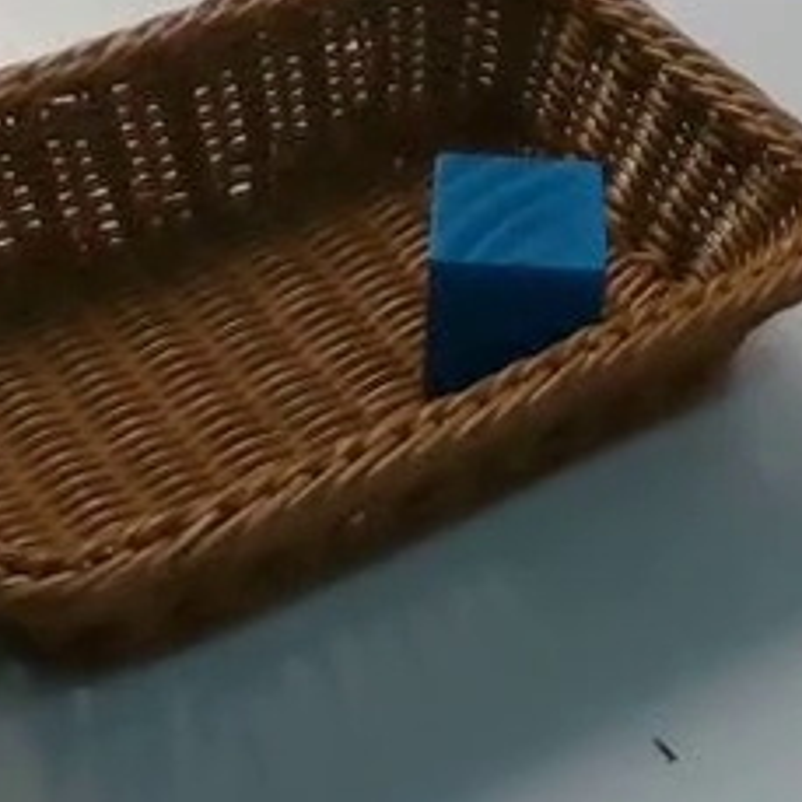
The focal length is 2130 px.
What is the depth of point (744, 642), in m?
0.587
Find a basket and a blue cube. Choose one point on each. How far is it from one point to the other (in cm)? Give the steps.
Basket: at (85, 295), depth ~ 65.8 cm
Blue cube: at (520, 225), depth ~ 60.2 cm
Gap across the image ~ 13.1 cm
Depth gap = 65.8 - 60.2 = 5.6 cm
Distance = sqrt(gap across the image**2 + depth gap**2) = sqrt(13.1**2 + 5.6**2) = 14.2 cm
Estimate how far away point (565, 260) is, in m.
0.592
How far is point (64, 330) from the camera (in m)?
0.646
